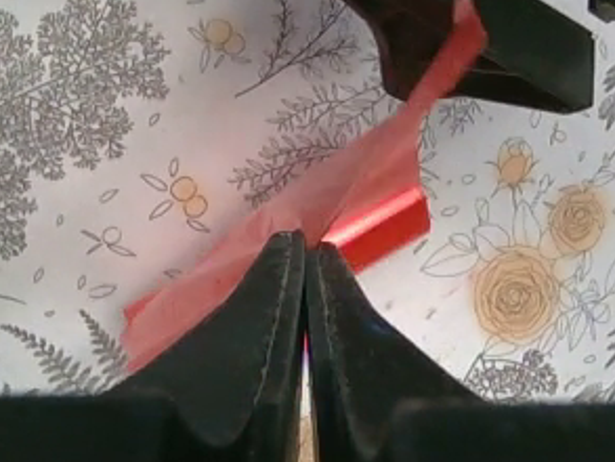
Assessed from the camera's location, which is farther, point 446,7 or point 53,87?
point 53,87

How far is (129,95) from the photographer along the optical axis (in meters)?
0.304

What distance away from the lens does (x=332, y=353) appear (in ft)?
0.300

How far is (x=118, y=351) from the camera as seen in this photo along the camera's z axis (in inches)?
12.37

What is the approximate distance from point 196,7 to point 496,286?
167mm

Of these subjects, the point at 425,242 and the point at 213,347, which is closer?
the point at 213,347

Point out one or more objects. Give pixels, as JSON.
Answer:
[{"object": "film", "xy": [383, 173]}]

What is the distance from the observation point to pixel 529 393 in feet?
1.174

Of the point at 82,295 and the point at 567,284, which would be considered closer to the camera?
the point at 82,295

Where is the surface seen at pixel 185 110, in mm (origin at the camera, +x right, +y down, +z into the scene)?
(-46, -46, 309)

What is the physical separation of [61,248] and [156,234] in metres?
0.035

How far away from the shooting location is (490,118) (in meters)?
0.339

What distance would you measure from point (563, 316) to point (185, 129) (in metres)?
0.179

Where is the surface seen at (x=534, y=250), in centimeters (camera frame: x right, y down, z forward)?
(9.6, 0.8, 35.0)

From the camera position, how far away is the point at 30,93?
29.6 centimetres

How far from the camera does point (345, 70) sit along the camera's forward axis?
0.322 metres

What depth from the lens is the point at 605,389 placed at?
366 mm
